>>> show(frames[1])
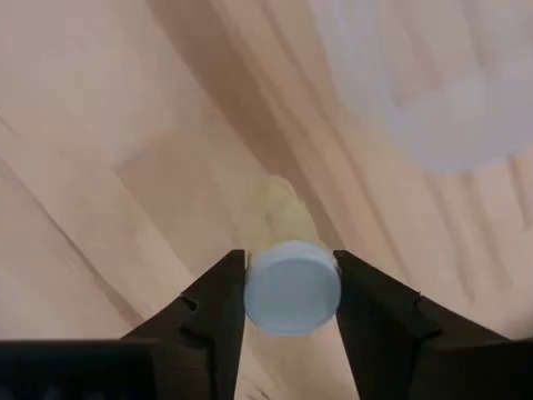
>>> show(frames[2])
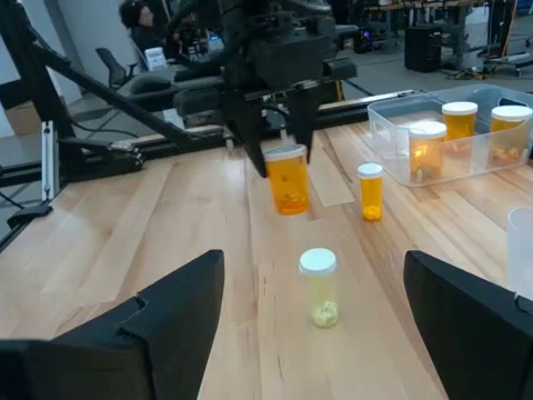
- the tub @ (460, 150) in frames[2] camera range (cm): 43.7
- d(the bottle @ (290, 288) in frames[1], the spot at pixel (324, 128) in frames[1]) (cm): 13.9
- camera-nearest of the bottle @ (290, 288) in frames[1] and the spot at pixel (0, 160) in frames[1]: bottle @ (290, 288) in frames[1]
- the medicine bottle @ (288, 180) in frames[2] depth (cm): 37.4
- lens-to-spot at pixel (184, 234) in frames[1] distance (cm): 22.5
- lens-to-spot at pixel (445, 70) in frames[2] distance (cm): 408.3
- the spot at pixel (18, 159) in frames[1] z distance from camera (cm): 19.8
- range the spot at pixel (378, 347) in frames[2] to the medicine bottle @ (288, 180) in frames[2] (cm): 18.1
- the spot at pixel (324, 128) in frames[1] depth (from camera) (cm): 21.5
